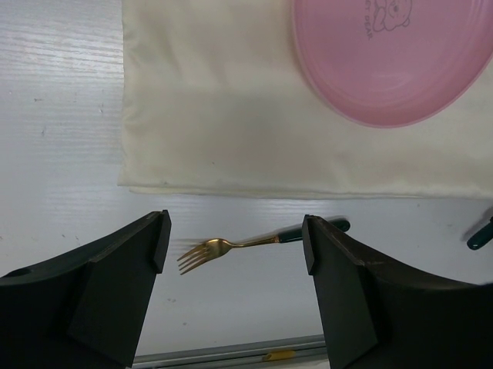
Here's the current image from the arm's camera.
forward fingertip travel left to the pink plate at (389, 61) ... 18.1 cm.
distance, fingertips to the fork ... 18.0 cm.
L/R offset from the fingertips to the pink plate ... 13.5 cm right.
